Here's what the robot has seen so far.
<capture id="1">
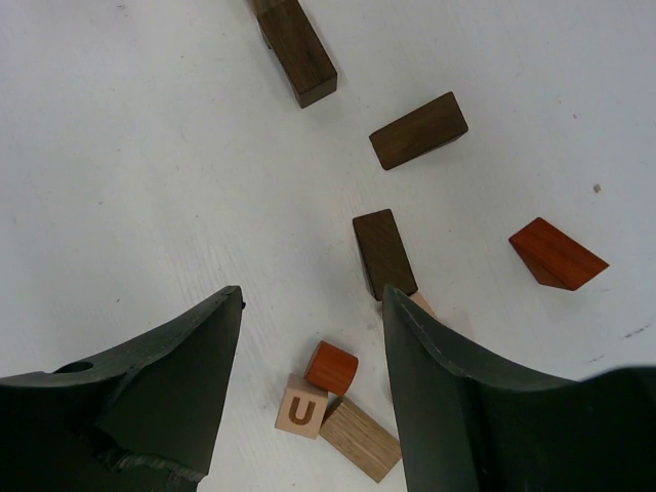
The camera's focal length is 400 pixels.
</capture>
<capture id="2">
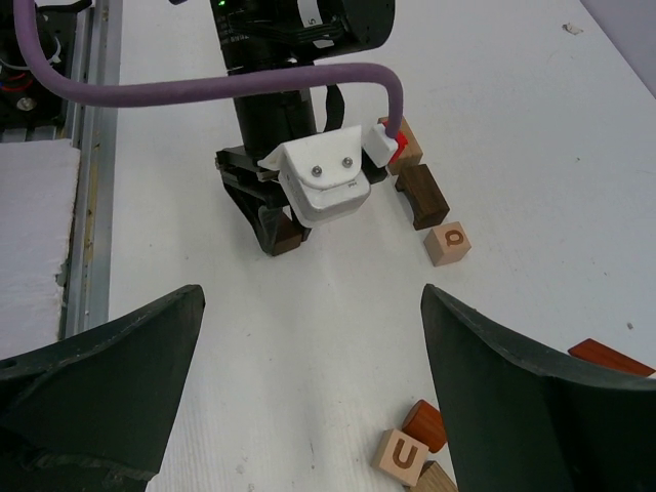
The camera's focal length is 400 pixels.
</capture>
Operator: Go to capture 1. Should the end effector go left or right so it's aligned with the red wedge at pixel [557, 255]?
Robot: Right.
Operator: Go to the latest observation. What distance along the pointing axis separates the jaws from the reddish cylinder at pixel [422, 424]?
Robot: 0.4 inches.
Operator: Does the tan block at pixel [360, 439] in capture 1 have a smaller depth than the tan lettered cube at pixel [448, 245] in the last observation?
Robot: Yes.
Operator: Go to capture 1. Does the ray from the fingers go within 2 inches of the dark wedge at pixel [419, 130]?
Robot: No.
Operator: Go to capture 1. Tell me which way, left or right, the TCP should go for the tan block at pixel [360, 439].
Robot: Right.
